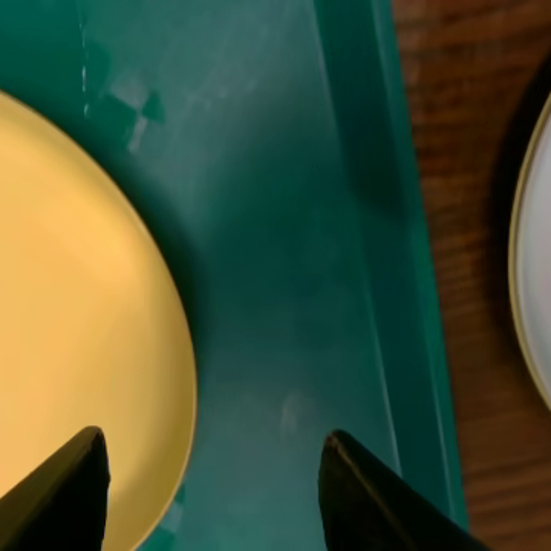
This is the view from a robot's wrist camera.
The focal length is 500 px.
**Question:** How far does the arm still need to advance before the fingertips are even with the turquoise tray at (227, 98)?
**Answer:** ~8.3 centimeters.

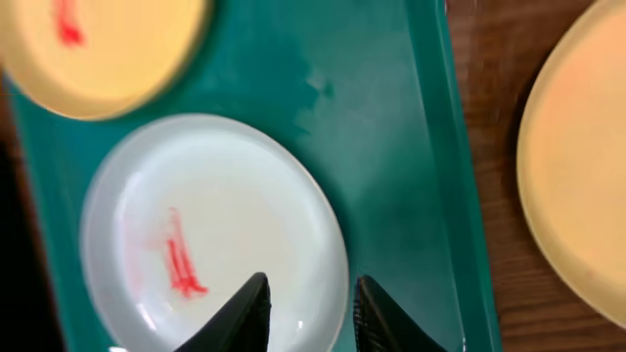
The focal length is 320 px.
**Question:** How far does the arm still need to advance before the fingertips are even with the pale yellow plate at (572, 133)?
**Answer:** ~7.9 centimeters.

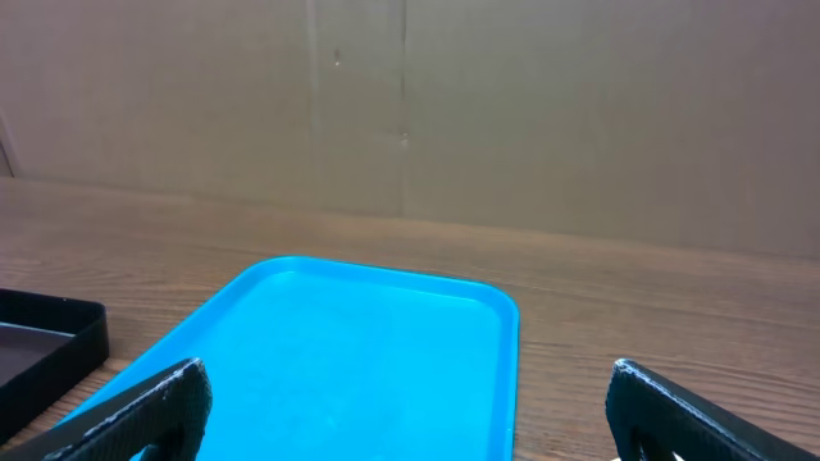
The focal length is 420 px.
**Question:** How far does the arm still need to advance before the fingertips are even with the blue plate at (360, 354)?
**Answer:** ~21.7 centimeters.

